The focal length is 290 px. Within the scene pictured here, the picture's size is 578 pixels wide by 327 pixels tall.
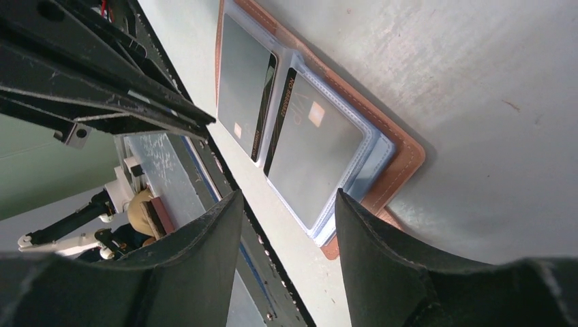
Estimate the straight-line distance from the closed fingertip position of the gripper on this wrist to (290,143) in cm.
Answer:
3.6

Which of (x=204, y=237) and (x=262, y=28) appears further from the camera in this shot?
(x=262, y=28)

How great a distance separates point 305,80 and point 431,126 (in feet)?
0.206

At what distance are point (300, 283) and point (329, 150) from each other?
0.154 m

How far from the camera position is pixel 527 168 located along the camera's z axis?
91 mm

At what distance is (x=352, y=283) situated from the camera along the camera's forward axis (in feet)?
0.365

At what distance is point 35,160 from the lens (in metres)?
1.473

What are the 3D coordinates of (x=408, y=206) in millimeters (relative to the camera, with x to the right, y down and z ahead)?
(53, 19, 133)

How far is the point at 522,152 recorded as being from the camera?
0.091m

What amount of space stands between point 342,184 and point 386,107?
0.046 meters

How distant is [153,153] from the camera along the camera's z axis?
547 mm

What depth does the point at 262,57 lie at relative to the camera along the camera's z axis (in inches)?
6.48

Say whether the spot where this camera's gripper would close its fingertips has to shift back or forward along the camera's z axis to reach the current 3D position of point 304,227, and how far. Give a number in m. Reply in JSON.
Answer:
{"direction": "forward", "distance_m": 0.042}

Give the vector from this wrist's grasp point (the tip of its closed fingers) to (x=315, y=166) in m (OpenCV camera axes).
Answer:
(0.015, -0.015, 0.013)

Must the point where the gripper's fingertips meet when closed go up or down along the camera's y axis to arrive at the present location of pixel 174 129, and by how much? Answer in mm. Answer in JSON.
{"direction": "up", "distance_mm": 34}

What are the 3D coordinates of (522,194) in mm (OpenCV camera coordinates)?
(75, 10, 95)

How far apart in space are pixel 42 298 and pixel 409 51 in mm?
118

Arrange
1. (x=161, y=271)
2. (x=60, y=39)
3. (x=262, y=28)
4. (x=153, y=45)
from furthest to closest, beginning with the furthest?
(x=153, y=45), (x=262, y=28), (x=60, y=39), (x=161, y=271)

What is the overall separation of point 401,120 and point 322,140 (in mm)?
42

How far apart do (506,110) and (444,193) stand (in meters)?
0.040

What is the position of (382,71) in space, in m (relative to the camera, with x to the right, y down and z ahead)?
(0.037, -0.038, 0.119)

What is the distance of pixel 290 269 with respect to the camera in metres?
0.260

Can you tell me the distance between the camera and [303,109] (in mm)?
153

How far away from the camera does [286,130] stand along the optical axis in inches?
6.73

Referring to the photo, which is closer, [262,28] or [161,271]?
[161,271]

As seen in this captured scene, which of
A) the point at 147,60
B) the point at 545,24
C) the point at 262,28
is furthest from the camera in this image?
the point at 147,60

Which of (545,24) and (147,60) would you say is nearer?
(545,24)
